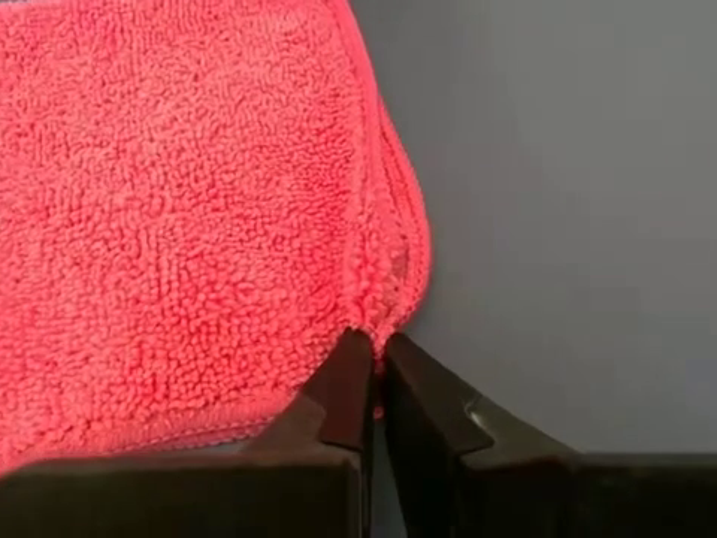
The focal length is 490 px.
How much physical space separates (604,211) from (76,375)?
0.410ft

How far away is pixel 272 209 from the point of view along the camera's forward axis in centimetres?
11.5

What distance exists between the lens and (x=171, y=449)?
9.8 cm

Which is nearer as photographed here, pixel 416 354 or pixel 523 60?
pixel 416 354

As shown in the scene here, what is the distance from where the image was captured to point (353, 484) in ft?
0.12

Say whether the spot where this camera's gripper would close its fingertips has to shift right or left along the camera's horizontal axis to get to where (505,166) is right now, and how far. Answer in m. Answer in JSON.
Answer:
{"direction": "right", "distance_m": 0.031}

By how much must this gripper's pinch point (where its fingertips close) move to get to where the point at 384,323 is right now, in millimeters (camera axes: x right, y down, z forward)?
(2, -8, -2)

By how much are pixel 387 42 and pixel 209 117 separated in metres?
0.05

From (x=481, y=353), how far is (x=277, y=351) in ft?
0.14

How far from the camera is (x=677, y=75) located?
0.425 ft

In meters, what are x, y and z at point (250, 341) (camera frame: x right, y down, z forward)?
(-0.024, 0.016, 0.105)

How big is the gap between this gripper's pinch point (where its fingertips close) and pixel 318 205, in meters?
0.04

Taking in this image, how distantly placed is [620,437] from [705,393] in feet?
0.07

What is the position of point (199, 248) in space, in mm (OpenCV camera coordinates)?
(-37, -5, 110)

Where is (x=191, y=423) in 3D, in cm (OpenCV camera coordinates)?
(-3.5, 3.3, 10.0)

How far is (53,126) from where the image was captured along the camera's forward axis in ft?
0.38

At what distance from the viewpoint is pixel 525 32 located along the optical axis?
131 millimetres

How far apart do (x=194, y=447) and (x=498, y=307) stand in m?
0.07

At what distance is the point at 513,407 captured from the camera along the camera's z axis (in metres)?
0.10

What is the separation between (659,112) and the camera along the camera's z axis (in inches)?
4.96

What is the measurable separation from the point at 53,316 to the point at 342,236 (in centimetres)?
6.7

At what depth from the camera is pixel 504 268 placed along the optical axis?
0.364ft
